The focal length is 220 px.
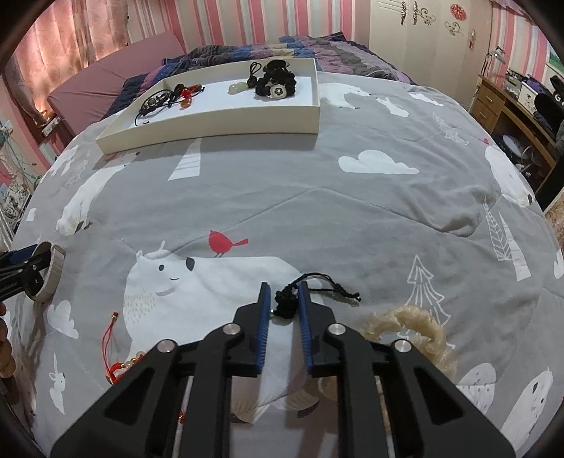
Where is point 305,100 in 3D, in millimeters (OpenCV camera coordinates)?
(32, -181, 261)

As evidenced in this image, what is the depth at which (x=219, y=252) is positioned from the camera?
0.147m

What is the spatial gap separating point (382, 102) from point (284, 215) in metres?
0.247

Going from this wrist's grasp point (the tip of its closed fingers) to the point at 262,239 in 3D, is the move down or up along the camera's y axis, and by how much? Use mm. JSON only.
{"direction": "up", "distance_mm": 31}

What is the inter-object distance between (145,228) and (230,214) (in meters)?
0.080

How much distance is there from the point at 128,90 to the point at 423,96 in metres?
1.846

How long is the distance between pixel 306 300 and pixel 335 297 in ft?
0.110

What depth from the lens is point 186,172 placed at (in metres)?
0.195

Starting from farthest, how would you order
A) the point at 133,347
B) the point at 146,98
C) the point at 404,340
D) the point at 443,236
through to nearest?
the point at 146,98, the point at 443,236, the point at 133,347, the point at 404,340

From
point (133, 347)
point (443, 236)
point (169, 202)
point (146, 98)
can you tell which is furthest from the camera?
point (146, 98)

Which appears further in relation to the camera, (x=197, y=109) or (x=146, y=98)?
(x=146, y=98)

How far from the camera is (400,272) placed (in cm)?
13.0

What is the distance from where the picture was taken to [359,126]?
0.220 m

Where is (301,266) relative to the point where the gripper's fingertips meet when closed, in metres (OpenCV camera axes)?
(0.011, -0.014, 0.009)

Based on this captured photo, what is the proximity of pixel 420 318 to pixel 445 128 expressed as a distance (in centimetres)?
29.2

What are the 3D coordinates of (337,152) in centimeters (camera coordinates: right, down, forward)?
(5.3, -7.7, 19.6)

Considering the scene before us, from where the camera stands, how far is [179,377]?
5.5 cm

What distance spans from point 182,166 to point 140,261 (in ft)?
0.355

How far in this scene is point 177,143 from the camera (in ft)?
0.741

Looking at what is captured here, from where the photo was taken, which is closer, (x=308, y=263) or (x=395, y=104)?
(x=308, y=263)

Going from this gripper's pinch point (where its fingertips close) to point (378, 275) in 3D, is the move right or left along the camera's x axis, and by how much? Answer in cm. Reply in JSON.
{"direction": "right", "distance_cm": 6.1}

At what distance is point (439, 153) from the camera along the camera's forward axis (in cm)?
19.2

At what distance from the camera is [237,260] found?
0.142m

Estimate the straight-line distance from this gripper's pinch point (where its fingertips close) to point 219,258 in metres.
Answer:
0.050

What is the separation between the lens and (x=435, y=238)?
0.141 m

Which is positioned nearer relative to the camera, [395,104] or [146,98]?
[395,104]

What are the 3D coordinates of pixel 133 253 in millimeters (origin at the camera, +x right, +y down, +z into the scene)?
(-124, 18, 149)
